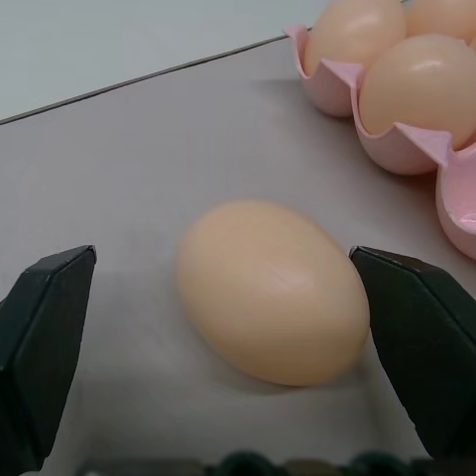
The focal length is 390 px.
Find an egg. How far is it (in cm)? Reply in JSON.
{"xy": [273, 295], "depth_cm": 8.0}
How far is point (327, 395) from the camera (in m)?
0.093
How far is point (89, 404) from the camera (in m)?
0.091
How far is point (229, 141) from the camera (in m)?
0.160
